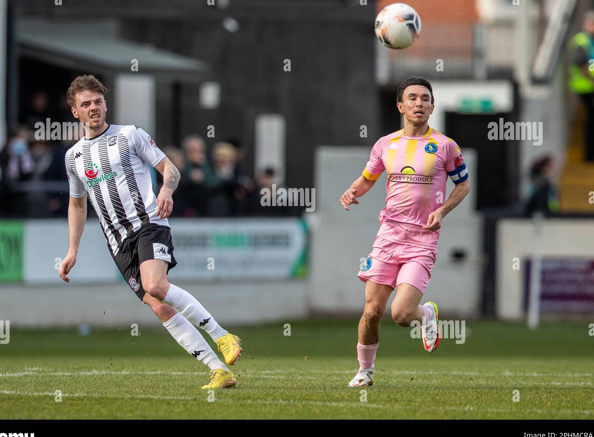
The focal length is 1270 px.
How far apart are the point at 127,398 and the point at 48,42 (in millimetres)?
17894

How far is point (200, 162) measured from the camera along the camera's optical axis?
20835 millimetres

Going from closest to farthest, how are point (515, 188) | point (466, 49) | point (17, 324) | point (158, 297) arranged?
point (158, 297)
point (17, 324)
point (515, 188)
point (466, 49)

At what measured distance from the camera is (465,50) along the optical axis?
103 feet

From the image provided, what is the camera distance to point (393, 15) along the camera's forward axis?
10.8m

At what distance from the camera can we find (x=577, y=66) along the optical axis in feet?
81.1

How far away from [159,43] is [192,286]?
492 inches

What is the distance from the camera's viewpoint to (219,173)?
21165mm

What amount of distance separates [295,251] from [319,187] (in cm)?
128

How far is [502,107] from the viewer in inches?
1150

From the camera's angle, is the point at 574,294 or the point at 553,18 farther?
the point at 553,18

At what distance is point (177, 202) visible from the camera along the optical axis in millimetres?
20581

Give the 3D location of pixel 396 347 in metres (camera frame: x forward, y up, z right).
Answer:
(18.21, -1.85, 1.43)

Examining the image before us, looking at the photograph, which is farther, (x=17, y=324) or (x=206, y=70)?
(x=206, y=70)

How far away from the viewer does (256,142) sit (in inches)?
1220

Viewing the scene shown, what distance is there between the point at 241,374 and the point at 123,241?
7.23ft

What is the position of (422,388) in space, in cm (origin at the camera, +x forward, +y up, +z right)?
(1020, -137, 101)

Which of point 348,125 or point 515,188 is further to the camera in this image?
point 348,125

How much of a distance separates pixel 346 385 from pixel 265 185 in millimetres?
11256

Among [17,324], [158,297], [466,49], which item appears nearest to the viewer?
[158,297]

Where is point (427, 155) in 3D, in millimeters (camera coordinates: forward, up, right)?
(9907, 493, 1019)

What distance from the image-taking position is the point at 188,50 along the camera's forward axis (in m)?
31.8

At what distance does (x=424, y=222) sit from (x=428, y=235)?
0.12m
